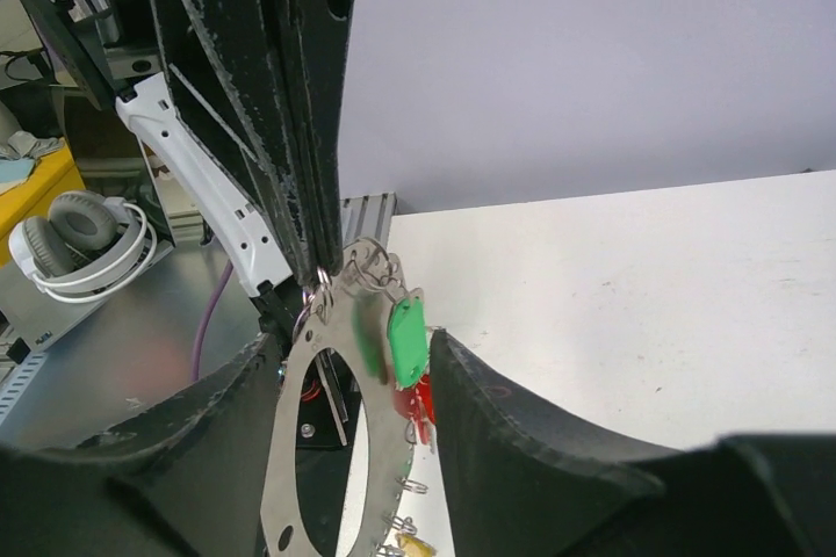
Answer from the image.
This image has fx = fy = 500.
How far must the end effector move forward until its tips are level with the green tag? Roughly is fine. 30mm
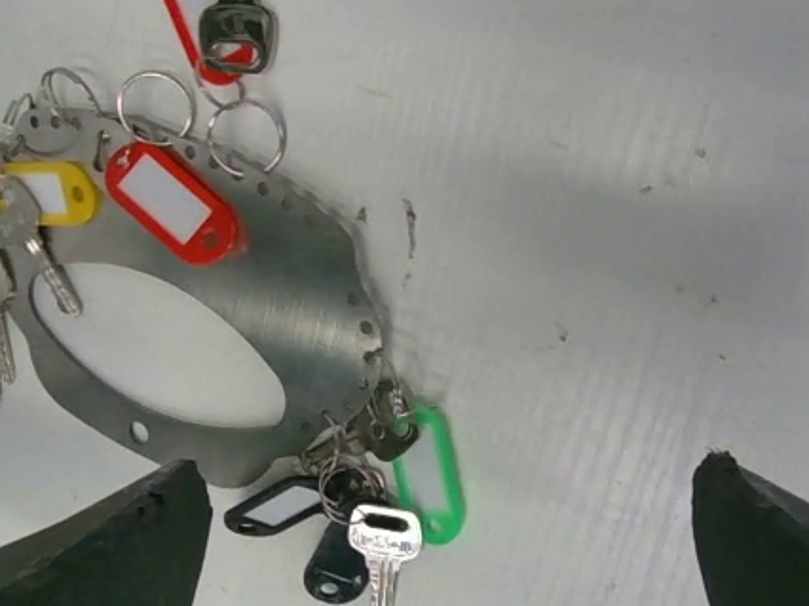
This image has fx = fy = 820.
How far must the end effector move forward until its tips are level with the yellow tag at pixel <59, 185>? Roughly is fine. 147mm
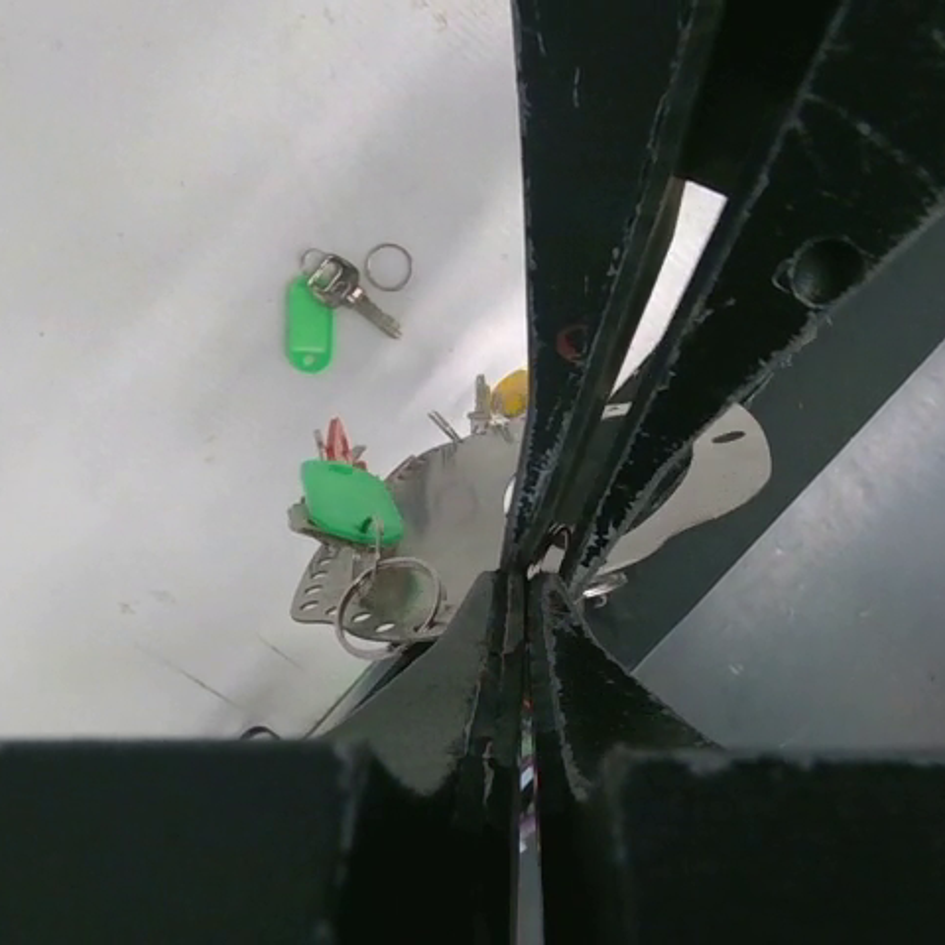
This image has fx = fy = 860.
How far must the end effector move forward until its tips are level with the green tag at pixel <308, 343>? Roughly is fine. 244mm
